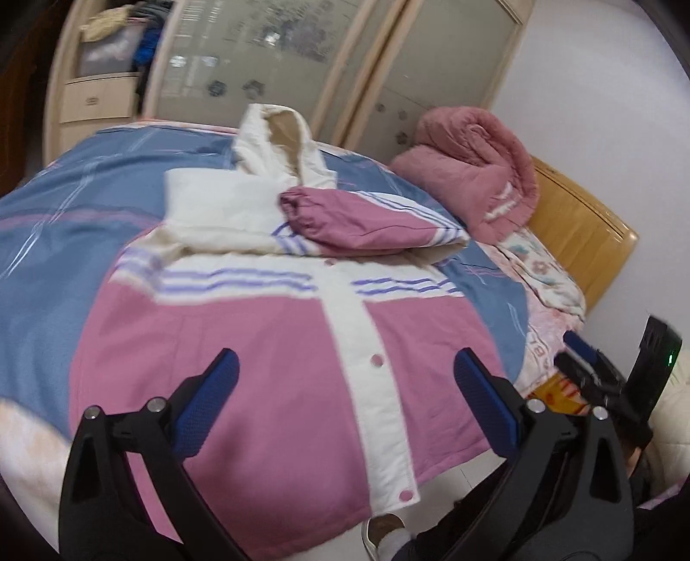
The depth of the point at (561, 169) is 97.4 cm.
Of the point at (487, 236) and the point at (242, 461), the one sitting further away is the point at (487, 236).
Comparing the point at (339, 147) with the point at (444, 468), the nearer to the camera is the point at (444, 468).
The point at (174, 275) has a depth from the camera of 23.5 cm.
